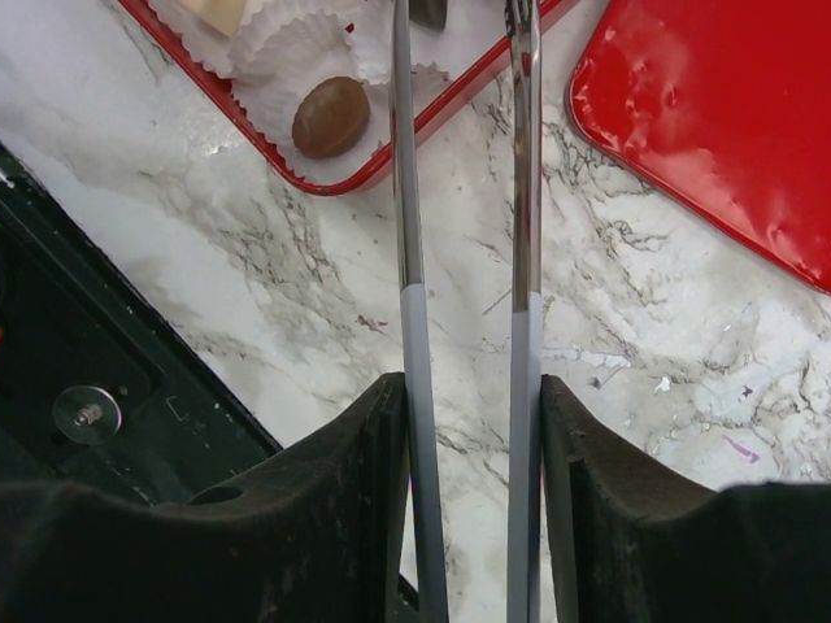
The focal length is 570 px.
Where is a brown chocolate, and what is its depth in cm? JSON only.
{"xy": [330, 116], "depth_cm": 23.2}
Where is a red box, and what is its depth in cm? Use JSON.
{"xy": [461, 95], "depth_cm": 21.9}
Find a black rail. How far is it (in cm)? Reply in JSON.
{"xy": [136, 312], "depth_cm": 26.3}
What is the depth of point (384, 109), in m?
0.241
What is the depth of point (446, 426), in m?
0.289
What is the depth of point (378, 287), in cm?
27.0
